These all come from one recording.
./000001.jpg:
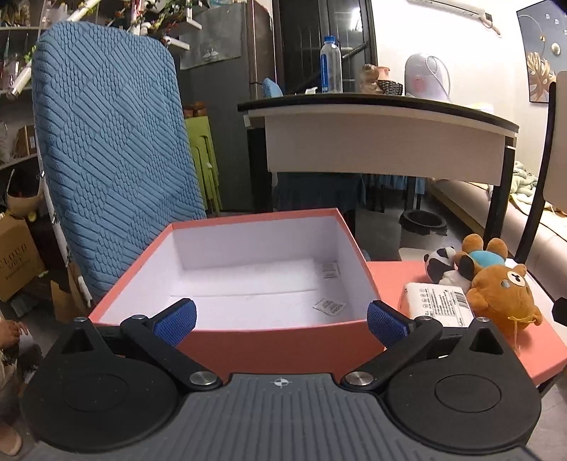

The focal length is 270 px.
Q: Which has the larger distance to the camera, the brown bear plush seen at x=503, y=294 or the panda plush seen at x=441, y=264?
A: the panda plush
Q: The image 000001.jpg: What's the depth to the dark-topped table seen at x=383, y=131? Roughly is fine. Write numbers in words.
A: five hundred fifty-four millimetres
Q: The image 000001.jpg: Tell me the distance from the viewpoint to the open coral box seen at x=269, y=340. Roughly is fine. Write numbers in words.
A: two hundred twenty-four millimetres
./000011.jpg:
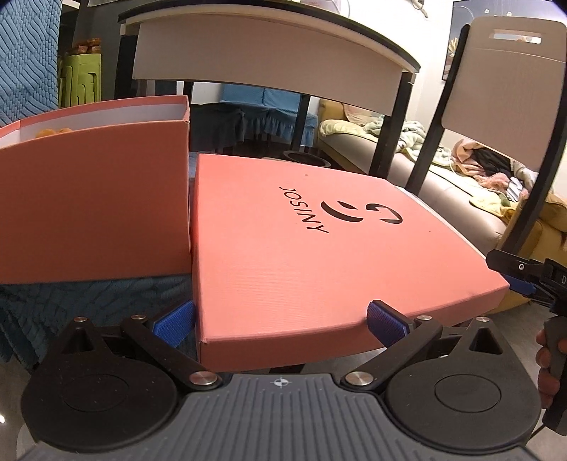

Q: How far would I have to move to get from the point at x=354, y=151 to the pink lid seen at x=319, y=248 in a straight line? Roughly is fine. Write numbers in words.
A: one thousand five hundred thirty millimetres
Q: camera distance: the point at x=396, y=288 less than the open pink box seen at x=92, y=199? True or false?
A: false
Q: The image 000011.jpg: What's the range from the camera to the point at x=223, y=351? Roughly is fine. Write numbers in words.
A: one hundred thirteen millimetres
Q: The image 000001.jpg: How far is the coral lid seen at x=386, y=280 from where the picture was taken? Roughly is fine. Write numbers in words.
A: four hundred three millimetres
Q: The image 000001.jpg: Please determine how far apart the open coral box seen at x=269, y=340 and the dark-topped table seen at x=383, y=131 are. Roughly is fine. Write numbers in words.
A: five hundred thirty-five millimetres
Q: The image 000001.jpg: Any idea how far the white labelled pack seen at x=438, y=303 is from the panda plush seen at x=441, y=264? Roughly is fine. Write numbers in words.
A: one hundred twenty-seven millimetres
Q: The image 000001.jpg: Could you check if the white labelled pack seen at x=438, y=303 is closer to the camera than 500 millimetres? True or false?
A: true
